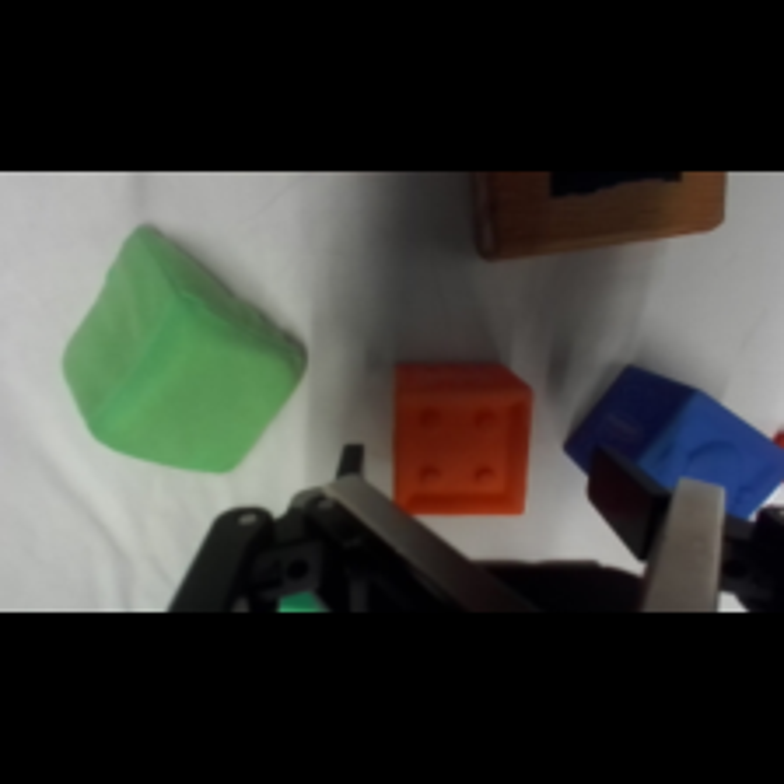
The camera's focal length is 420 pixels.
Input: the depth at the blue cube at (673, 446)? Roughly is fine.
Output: about 17 centimetres
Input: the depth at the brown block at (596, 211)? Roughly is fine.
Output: about 16 centimetres
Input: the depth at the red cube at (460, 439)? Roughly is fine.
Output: about 17 centimetres
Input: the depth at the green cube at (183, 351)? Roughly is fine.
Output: about 17 centimetres
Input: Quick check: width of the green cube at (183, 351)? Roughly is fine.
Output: about 9 centimetres
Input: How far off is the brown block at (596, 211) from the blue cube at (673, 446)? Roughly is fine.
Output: about 10 centimetres
